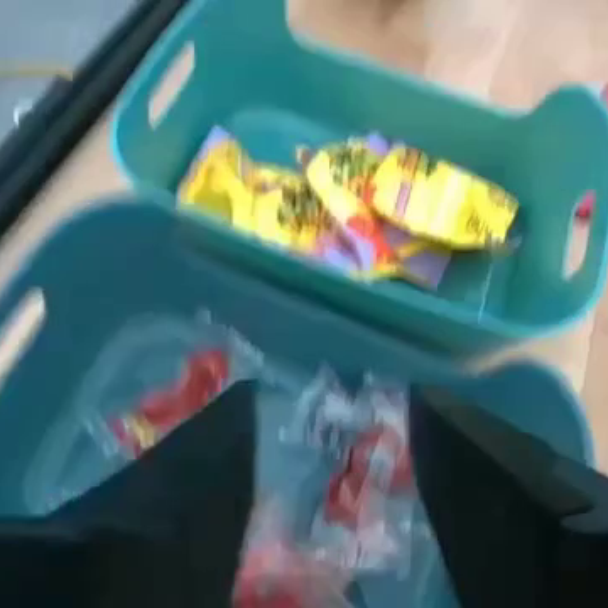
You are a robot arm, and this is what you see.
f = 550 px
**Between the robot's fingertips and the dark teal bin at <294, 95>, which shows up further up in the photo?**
The dark teal bin at <294, 95>.

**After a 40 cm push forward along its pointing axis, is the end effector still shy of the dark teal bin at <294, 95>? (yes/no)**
No.

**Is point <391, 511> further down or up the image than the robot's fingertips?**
Down.

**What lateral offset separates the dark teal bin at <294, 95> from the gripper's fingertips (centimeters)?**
1.0 cm left.

